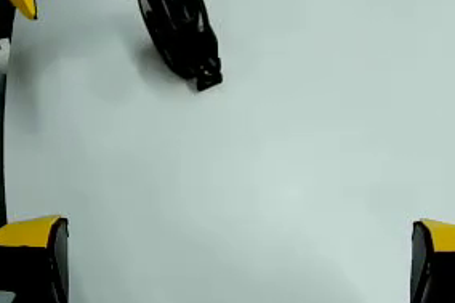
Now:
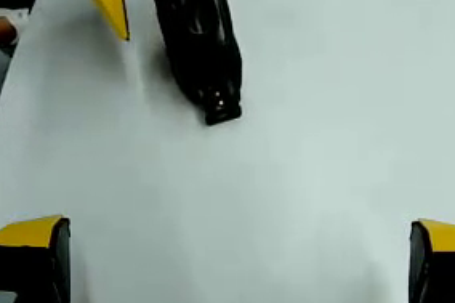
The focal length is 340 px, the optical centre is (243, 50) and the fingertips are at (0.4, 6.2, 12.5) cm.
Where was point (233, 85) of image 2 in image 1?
[214, 61]
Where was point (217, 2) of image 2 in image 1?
out of view
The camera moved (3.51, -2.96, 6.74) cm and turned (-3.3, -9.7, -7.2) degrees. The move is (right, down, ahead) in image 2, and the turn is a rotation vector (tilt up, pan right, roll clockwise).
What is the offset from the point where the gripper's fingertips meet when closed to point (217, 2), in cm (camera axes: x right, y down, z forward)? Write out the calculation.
In image 1: out of view, so can't triangulate
Depth ≈ 23.3 cm
Right of the camera = (x − centre x) × depth ÷ focal length = (217 − 243) × 23.3 ÷ 340 = -1.8 cm
Down from the camera = (y − centre y) × depth ÷ focal length = (2 − 50) × 23.3 ÷ 340 = -3.3 cm
From the fingertips = (right, down, depth) − fingertips = (-1.8, -3.3, 23.3) − (0.4, 6.2, 12.5) = (-2.2, -9.5, 10.8) cm
Between the fingers? no
